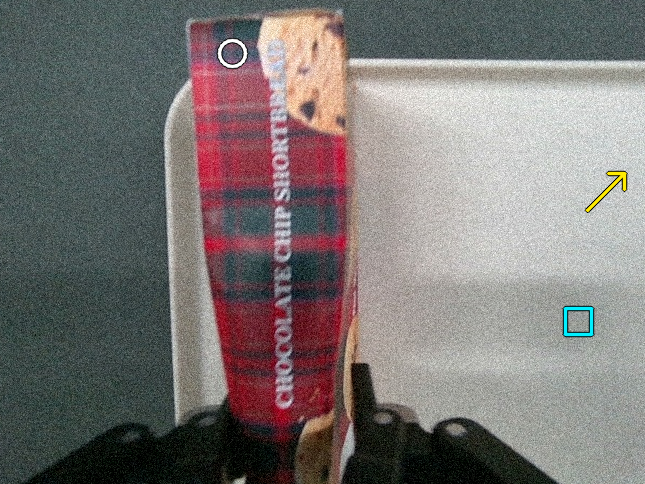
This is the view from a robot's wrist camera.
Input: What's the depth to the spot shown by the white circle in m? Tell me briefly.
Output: Around 0.099 m.
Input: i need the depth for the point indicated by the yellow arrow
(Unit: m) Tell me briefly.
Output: Approximately 0.186 m.
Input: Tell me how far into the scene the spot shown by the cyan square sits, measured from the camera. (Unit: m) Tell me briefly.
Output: 0.196 m.
